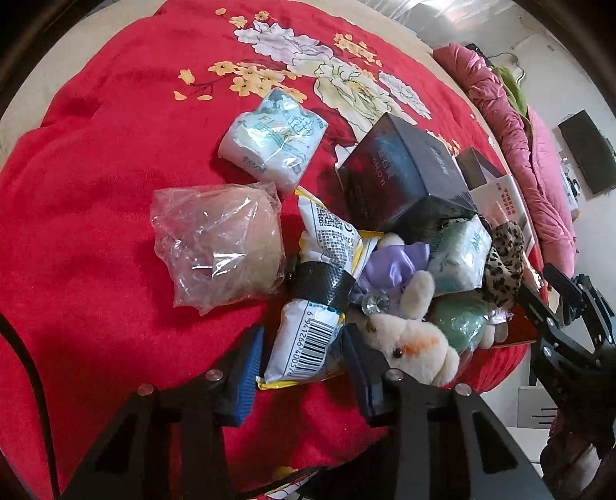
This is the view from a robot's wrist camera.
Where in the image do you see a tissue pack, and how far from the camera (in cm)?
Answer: (273, 138), 12 cm
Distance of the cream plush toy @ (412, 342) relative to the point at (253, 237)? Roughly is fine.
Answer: Best guess: 9 cm.
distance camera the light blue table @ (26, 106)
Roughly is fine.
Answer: I'd need a view that shows the light blue table, and this one doesn't.
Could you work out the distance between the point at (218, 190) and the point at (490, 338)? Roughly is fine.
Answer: Roughly 23 cm.
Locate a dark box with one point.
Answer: (404, 172)
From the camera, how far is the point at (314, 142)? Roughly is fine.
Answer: Roughly 14 cm from the viewpoint.
